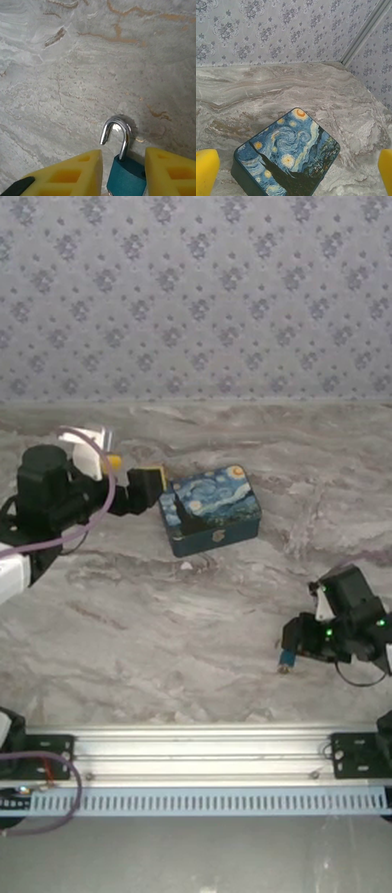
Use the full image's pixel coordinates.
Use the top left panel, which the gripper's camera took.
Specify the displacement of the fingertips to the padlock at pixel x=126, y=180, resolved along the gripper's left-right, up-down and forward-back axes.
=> 0.2 centimeters right, 2.1 centimeters down and 0.2 centimeters forward in the hand's frame.
